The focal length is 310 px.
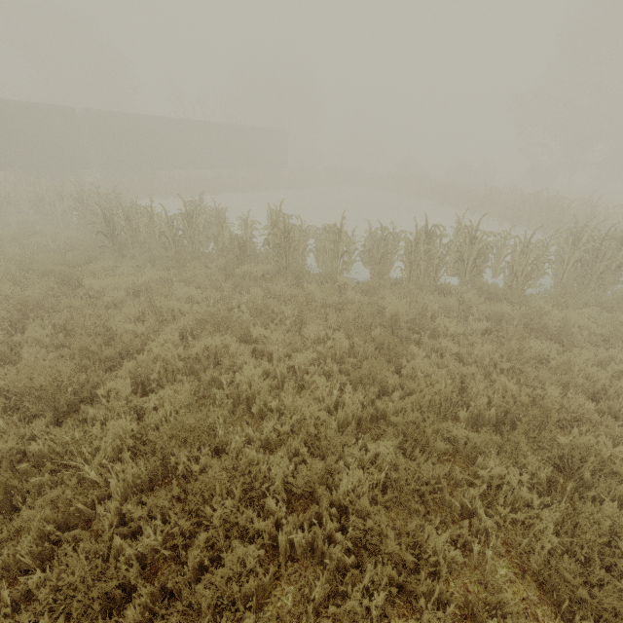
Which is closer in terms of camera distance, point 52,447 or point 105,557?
point 105,557

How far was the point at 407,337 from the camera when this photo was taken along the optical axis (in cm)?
604

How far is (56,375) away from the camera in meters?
3.96

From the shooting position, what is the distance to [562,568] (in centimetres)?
239

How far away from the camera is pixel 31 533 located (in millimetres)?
2637

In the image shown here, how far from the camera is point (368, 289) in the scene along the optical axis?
761 cm

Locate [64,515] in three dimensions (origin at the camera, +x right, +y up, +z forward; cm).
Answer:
(-231, -191, 291)

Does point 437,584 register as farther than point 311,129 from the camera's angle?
No

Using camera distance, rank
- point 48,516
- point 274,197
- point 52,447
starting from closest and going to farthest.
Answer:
1. point 48,516
2. point 52,447
3. point 274,197

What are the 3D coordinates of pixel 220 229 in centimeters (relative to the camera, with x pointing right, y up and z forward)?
(-282, 255, 966)

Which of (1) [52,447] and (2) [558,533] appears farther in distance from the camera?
(1) [52,447]

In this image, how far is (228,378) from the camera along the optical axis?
474 centimetres

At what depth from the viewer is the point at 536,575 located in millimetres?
2705

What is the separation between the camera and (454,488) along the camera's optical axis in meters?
3.44

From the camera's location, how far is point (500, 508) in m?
2.84

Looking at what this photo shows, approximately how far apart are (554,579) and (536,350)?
336 centimetres

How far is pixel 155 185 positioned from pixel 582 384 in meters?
26.7

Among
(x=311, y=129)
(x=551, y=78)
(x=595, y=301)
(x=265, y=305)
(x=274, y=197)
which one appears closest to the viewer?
(x=265, y=305)
